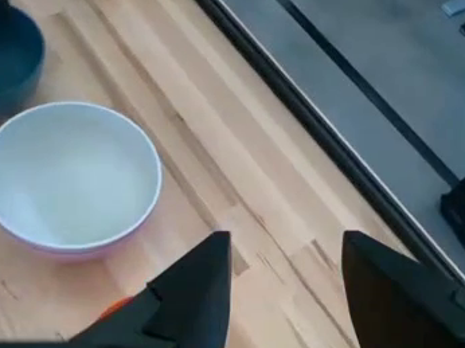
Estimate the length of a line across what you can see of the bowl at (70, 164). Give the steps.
Actual size ≈ 14.8 cm
Opposite edges: (12, 233), (127, 118)
Apparent size = √((127 - 12)² + (233 - 118)²) = 163 px
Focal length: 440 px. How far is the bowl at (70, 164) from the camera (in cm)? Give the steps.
Depth = focal length · actual size / apparent size = 440 · 14.8 / 163 = 40.0 cm
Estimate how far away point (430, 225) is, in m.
1.600
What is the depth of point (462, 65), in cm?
217.0
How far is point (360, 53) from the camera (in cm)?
198.6
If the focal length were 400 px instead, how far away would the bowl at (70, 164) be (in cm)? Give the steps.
Depth = focal length · actual size / apparent size = 400 · 14.8 / 163 = 36.3 cm
